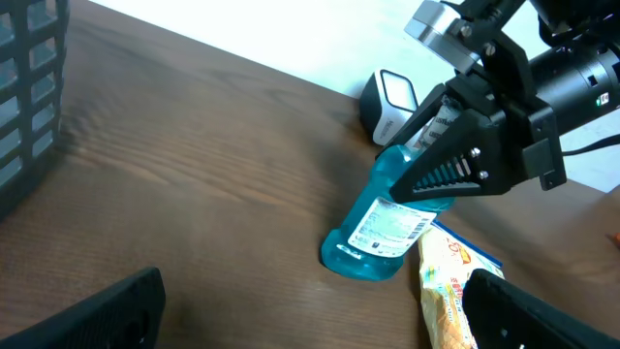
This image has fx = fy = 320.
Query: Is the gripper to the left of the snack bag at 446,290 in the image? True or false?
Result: true
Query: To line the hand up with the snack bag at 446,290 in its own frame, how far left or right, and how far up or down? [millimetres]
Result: right: 127, down: 155
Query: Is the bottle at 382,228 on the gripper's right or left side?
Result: right
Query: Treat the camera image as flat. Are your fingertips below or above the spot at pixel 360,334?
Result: above
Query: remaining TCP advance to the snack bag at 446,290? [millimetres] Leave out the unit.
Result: 147
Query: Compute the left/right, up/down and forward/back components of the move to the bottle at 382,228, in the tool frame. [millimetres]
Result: right: 58, down: 81, forward: 143
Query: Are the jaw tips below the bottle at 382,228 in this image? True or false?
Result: true
